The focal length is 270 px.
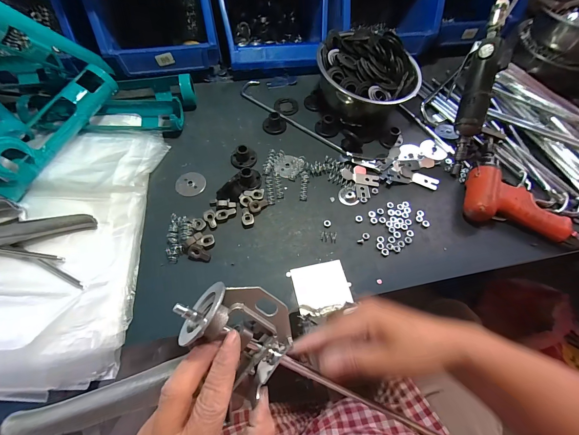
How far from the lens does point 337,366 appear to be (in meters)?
0.22

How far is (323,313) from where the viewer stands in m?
0.33

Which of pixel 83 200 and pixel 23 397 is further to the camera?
pixel 83 200

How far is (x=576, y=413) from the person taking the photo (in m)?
0.23

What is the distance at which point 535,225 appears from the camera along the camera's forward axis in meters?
0.40

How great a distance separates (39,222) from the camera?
14.67 inches

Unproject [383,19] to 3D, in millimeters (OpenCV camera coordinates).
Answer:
(218, -457, 630)

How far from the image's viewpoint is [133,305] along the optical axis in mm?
350

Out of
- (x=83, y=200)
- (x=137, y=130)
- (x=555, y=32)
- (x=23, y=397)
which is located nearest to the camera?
(x=23, y=397)

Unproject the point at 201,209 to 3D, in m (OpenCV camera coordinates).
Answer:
(-0.133, -0.012, 0.415)

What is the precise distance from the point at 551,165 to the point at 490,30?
0.831 feet

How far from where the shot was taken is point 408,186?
1.490 feet

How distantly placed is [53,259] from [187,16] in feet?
1.87

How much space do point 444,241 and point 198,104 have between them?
499 mm

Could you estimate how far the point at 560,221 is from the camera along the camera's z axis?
1.282 ft

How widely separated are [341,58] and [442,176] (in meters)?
0.27

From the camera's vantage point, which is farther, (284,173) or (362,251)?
(284,173)

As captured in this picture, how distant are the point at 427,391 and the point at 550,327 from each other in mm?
506

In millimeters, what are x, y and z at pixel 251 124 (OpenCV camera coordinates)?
(-71, -174, 512)

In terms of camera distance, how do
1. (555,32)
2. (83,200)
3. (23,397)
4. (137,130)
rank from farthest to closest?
(555,32) → (137,130) → (83,200) → (23,397)

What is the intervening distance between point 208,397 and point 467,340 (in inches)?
8.23

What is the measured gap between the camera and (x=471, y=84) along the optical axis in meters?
0.44

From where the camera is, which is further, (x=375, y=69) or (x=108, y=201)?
(x=375, y=69)
